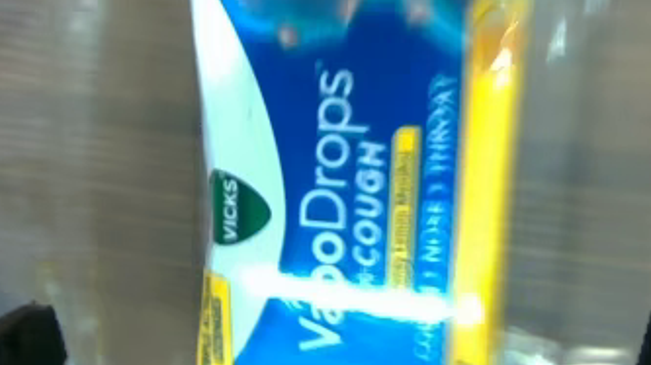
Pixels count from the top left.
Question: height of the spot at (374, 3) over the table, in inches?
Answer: 1.4 inches.

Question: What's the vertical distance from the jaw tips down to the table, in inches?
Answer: 3.9 inches.

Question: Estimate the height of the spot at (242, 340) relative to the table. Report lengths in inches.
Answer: 1.5 inches.

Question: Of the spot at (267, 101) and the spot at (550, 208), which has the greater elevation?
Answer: The spot at (267, 101).

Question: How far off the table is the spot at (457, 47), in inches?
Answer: 1.5 inches.

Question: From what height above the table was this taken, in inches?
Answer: 7.3 inches.

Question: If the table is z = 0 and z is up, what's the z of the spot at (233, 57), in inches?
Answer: 1.5 inches.

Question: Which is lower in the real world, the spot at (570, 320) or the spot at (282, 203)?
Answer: The spot at (570, 320).

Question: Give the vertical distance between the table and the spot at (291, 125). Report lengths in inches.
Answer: 1.6 inches.

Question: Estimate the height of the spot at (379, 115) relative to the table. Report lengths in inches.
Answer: 1.6 inches.

